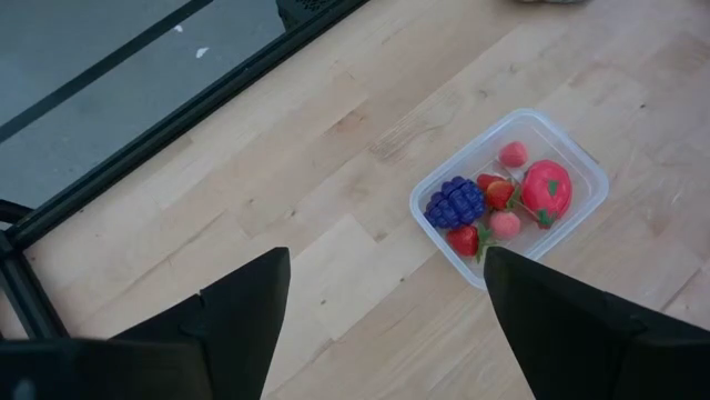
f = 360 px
1. To put the large red fruit located at (546, 196) at the image centre by turning the camera, should the camera turn right or left? Format: JSON
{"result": "right"}
2. Facing the same way as the lens, would the large red fruit located at (546, 196) be off to your right or left? Format: JSON
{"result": "right"}
3. Is the red strawberry located at (501, 189) lost if only the left half of the frame is kept? Format: JSON
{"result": "yes"}
4. Suppose the red strawberry located at (501, 189) gets nudged to the right in the picture; would it end up more centred? Format: JSON
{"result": "no"}
